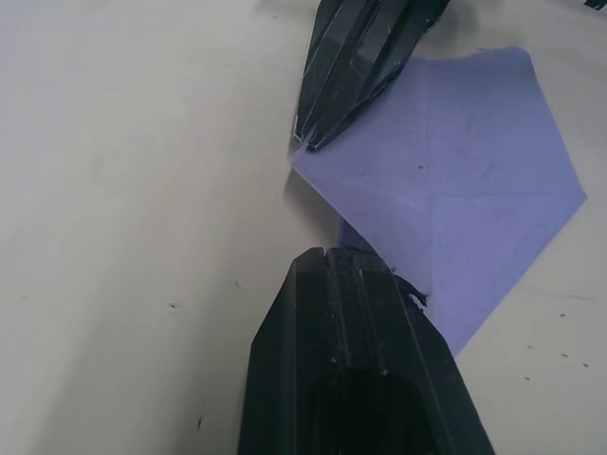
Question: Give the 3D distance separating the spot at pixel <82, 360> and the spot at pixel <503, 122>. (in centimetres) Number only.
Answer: 13.4

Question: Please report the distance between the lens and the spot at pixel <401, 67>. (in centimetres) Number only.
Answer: 11.6

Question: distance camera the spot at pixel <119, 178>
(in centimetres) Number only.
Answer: 10.9

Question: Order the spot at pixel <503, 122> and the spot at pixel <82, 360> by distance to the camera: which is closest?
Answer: spot at pixel <82, 360>

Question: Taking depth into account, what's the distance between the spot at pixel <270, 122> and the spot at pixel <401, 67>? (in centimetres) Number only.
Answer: 4.4

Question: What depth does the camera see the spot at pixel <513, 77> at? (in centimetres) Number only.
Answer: 13.1

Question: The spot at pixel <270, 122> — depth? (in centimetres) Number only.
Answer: 12.0

